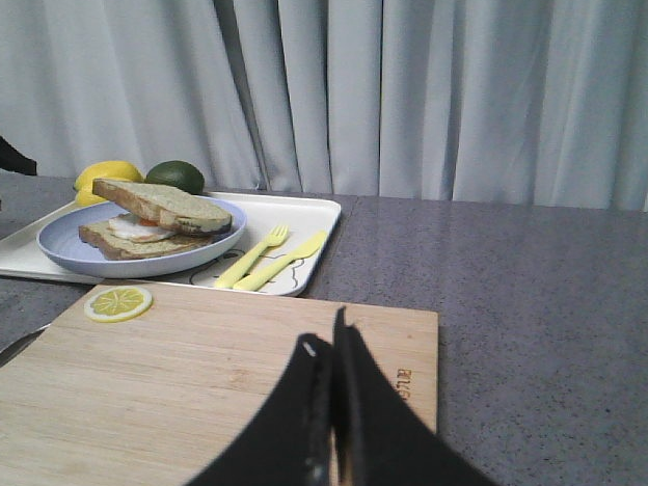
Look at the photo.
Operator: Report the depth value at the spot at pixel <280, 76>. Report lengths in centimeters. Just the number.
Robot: 72.9
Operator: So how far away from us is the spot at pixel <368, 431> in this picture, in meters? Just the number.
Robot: 0.075
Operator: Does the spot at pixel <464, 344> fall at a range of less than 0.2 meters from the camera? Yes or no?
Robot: no
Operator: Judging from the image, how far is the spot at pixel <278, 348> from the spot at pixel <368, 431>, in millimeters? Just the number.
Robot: 342
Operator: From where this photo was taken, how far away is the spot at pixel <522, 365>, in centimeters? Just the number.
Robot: 41.7
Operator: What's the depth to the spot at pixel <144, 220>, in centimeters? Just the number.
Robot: 57.9
